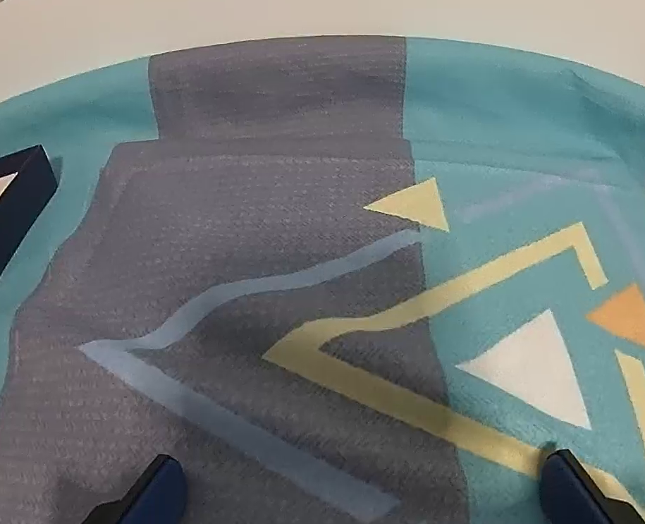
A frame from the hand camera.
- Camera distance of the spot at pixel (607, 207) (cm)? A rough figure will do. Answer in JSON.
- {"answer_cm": 18}
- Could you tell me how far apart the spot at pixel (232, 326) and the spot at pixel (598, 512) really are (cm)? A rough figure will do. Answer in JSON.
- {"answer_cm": 12}
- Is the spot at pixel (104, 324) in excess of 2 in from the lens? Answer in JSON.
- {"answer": true}
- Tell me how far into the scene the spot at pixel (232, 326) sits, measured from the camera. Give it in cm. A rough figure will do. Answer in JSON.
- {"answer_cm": 14}
